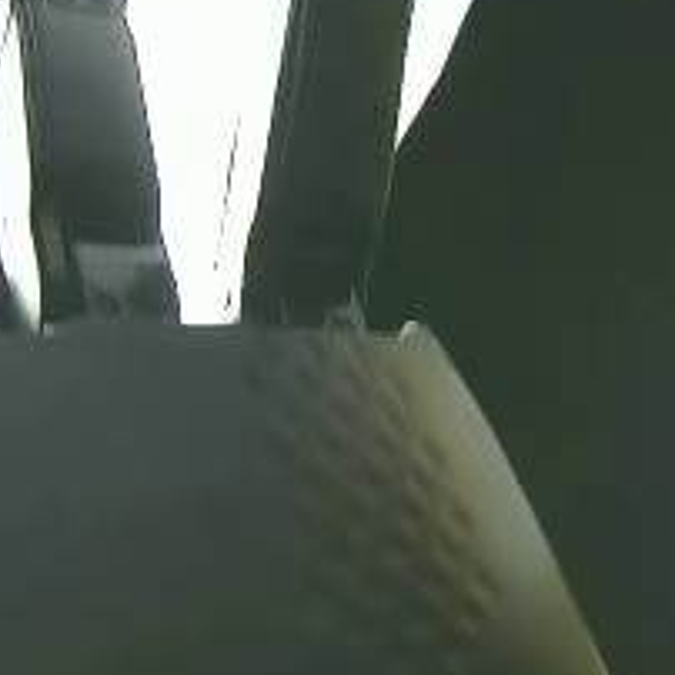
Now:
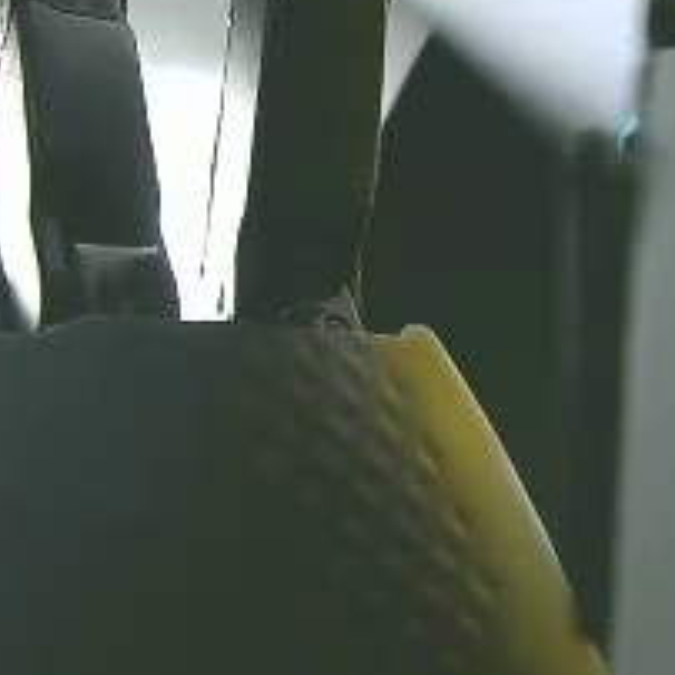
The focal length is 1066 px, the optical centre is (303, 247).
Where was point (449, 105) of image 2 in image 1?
out of view
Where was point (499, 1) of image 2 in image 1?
out of view
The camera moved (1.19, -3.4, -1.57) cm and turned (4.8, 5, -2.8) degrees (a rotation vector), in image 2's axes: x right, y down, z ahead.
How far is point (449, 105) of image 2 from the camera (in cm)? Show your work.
Same point in image 1: out of view, so can't triangulate
Estimated depth ~ 64.7 cm
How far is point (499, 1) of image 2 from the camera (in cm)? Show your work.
Same point in image 1: out of view, so can't triangulate
Estimated depth ~ 43.0 cm
